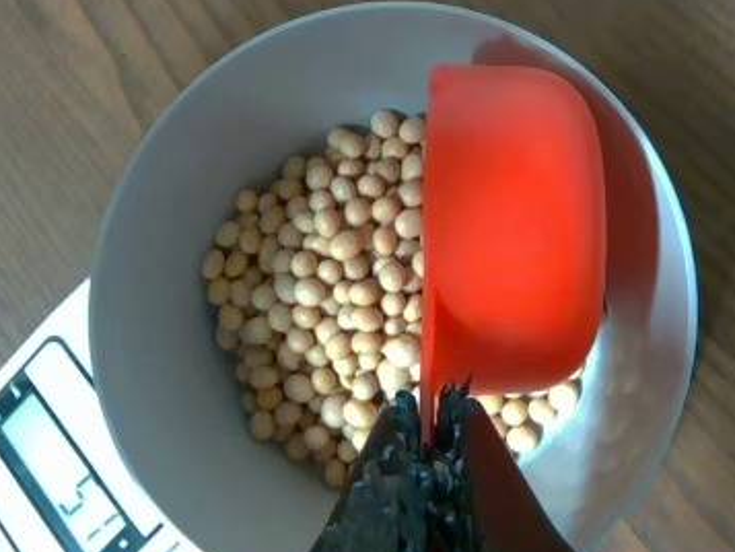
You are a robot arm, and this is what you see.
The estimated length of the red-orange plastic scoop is 56 mm.
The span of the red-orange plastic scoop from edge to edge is 30 mm.
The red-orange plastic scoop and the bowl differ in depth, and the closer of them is the red-orange plastic scoop.
